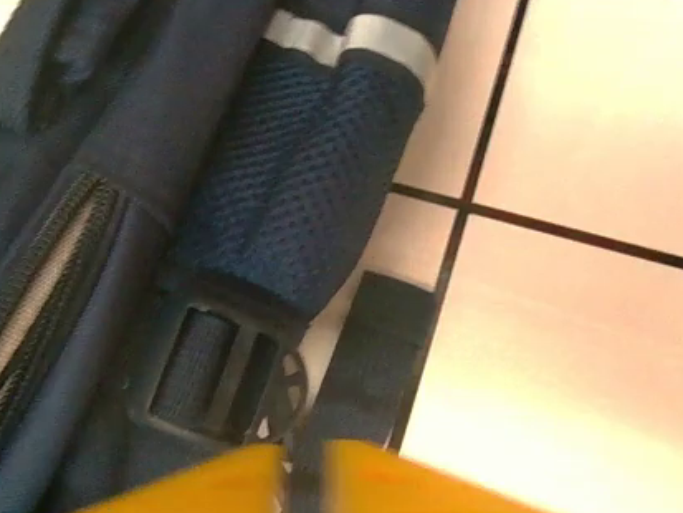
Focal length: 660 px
Tell me which of the point at (22, 404) and the point at (667, 5) is more distant from the lens.
A: the point at (22, 404) B: the point at (667, 5)
=> B
Depth comparison between the point at (460, 118) and the point at (392, 465): which is farther?
A: the point at (392, 465) B: the point at (460, 118)
=> B
